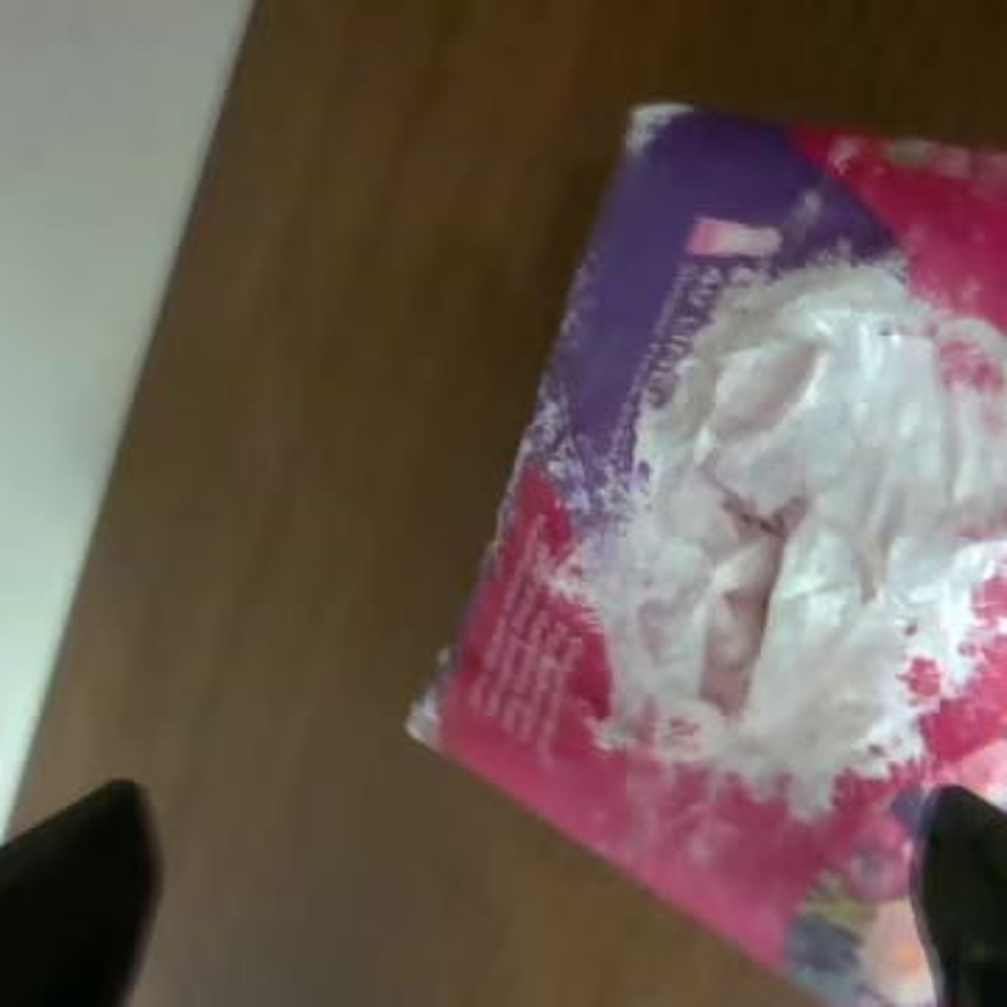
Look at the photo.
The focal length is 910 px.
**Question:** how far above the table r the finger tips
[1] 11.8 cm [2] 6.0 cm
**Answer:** [1]

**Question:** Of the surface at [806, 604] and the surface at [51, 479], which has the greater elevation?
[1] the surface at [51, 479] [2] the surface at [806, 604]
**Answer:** [2]

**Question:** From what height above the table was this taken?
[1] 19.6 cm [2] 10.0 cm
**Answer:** [1]

